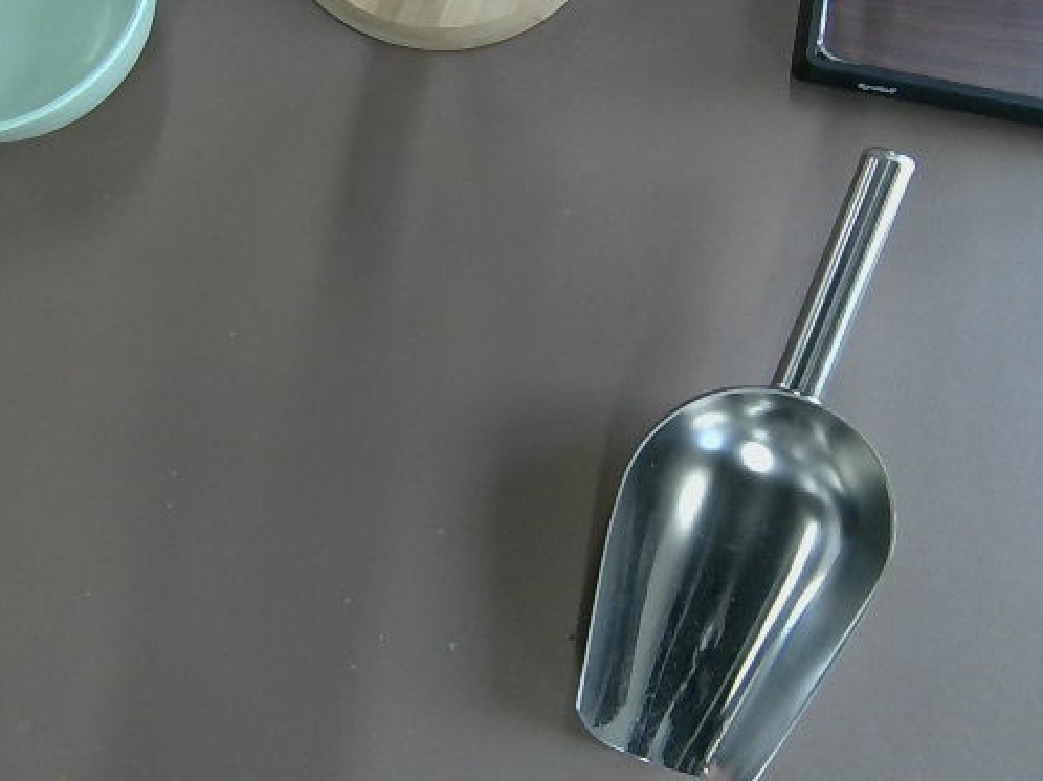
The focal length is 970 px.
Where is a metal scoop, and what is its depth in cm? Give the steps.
Position in the image: (742, 606)
Edges: (649, 764), (910, 156)
Apparent span = √((910 - 649)² + (764 - 156)²) = 662 px
Real span ≈ 24.0 cm
Depth = focal length × real span / apparent span = 970 × 24.0 / 662 = 35.2 cm
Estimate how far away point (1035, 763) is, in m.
0.369
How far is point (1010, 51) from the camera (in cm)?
40.9
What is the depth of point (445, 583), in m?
0.374
